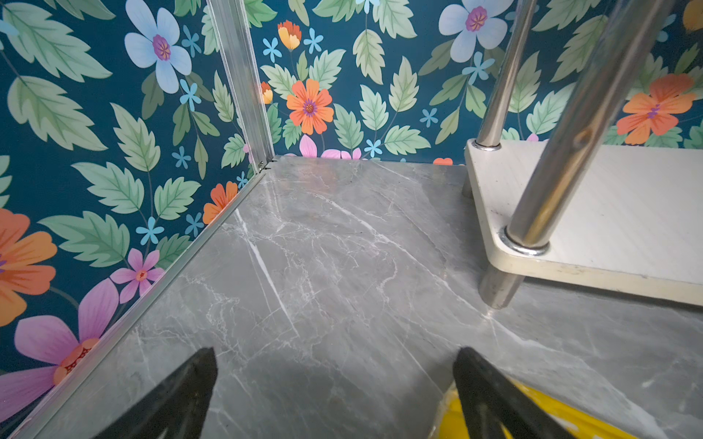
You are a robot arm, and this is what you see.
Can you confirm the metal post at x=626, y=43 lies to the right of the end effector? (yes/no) Yes
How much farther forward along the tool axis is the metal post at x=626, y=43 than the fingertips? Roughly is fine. 0.06 metres
